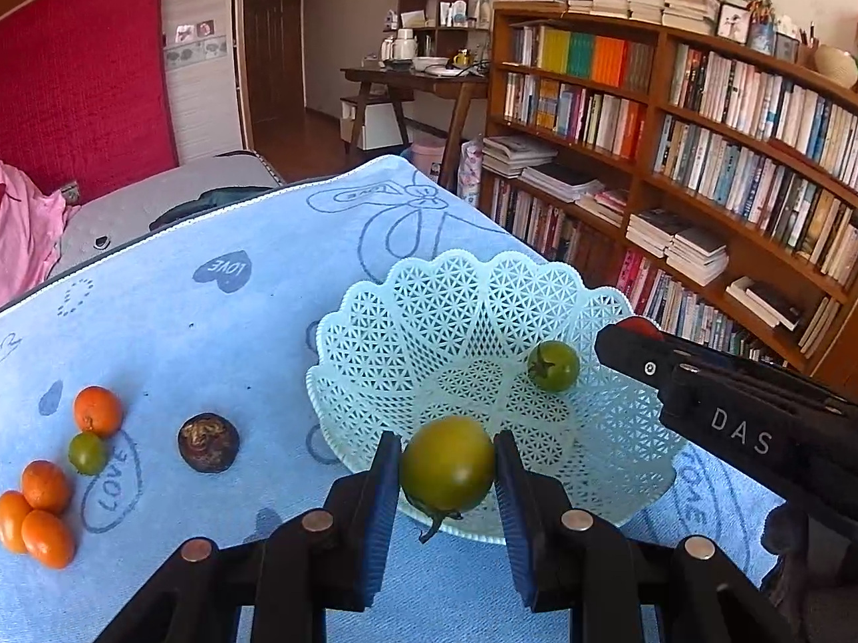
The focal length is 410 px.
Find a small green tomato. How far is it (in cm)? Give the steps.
Position in the image: (555, 366)
Endpoints: (527, 367), (580, 367)
Size in pixels = 580 - 527 = 53 px
Physical size ≈ 3.5 cm
Distance from the camera = focal length × physical size / size in pixels = 410 × 3.5 / 53 = 27.1 cm
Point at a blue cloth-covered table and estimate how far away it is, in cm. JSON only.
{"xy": [219, 326], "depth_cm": 30.4}
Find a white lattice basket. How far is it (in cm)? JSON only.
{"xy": [451, 272], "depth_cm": 29.7}
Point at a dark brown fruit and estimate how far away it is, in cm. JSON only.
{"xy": [209, 443], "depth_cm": 21.0}
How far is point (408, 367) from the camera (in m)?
0.272
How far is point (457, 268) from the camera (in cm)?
29.7
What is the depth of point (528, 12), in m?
1.213
